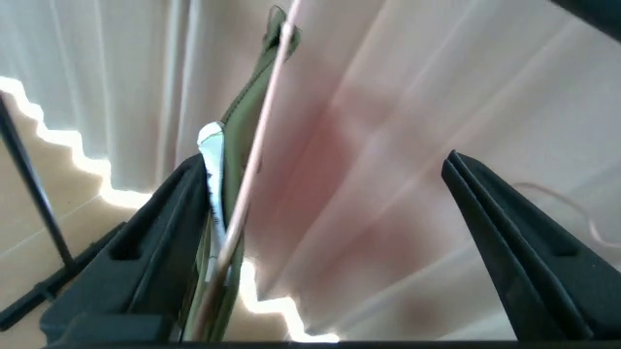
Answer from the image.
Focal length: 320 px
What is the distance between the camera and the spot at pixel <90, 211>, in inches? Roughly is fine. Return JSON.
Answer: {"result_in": 37}
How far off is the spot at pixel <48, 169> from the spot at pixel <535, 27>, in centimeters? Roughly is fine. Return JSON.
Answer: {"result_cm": 119}
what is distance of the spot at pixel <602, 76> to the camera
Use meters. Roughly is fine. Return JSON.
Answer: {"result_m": 0.28}
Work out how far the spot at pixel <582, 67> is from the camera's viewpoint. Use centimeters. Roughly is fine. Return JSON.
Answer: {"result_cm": 28}
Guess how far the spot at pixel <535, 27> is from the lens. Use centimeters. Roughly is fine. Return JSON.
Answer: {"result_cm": 28}
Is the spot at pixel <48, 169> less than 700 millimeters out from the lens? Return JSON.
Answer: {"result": false}
